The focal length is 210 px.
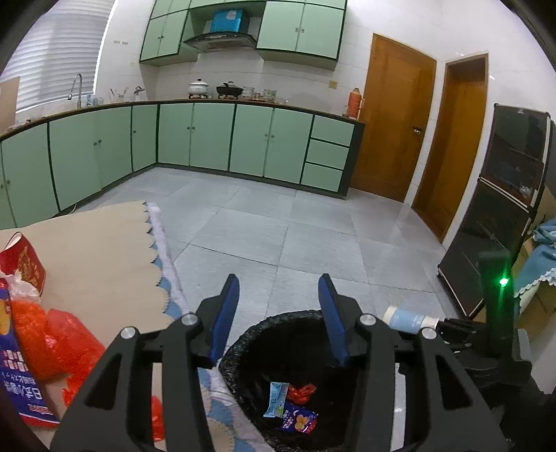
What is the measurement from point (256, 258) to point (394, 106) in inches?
92.15

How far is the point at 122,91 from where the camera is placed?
160.7cm

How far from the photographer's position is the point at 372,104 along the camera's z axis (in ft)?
6.589

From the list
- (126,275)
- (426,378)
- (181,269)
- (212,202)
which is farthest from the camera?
(212,202)

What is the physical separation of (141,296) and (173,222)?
3.926 ft

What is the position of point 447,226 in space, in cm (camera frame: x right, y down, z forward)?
(162.3, -0.2, 157.7)

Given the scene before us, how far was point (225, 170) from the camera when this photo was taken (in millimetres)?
2093

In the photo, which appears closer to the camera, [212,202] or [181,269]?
[181,269]

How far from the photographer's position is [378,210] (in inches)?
78.46

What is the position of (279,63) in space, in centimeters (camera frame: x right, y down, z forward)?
(1.6, -187.2, 194.9)

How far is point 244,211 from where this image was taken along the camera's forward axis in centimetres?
151.9

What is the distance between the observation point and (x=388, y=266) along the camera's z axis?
117.6 cm

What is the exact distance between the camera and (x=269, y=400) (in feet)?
1.398

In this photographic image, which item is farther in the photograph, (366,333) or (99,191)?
(99,191)

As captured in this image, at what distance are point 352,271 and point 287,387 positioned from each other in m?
0.763

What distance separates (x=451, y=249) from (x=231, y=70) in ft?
9.258

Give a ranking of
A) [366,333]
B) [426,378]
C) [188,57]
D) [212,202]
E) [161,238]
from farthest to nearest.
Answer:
[188,57], [212,202], [161,238], [366,333], [426,378]

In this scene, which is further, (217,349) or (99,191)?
(99,191)

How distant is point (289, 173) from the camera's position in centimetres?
201.0

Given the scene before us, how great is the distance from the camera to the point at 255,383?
1.317 ft

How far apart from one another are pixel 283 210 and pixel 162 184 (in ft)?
3.799

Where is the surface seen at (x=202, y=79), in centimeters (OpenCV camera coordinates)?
(-95.8, -185.3, 212.5)

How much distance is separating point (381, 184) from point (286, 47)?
1.934m
